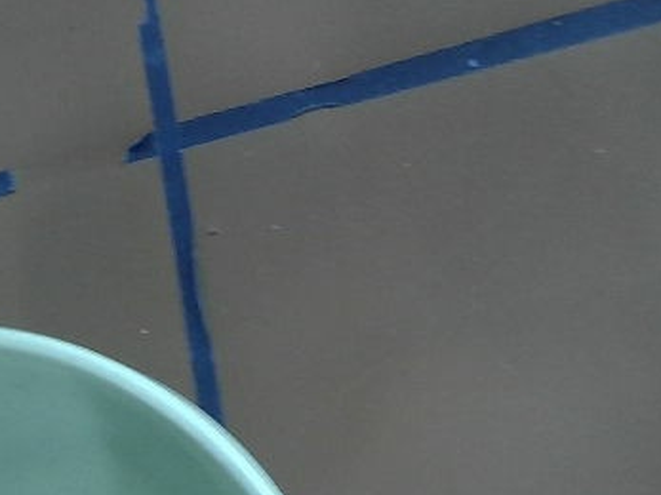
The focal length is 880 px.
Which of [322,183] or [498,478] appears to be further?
[322,183]

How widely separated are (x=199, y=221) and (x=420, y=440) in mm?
109

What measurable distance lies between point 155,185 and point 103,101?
0.04m

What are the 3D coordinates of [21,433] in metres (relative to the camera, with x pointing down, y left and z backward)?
(0.039, 0.065, -0.184)

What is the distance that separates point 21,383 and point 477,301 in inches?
6.01

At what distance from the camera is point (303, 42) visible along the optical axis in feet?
1.00

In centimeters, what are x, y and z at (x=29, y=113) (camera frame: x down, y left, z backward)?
(-5.3, 11.9, -34.2)

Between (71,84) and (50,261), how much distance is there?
2.74 inches

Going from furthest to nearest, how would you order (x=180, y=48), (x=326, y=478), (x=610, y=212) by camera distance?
1. (x=180, y=48)
2. (x=326, y=478)
3. (x=610, y=212)

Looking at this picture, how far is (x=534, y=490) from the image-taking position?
0.904ft

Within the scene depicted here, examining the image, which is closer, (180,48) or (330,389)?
(330,389)

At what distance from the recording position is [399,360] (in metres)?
0.29

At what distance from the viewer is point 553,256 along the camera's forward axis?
276 millimetres

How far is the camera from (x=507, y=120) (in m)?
0.28

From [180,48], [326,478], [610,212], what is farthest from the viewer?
[180,48]

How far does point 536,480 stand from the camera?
0.28 metres

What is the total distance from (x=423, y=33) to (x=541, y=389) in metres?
0.12

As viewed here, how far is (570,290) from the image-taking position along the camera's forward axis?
10.80 inches

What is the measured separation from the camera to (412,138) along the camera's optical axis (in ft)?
0.96

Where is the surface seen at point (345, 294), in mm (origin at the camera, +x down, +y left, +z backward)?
(16, -5, -298)

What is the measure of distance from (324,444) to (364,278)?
58mm

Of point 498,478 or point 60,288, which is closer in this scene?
point 498,478

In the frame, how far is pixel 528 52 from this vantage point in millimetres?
280
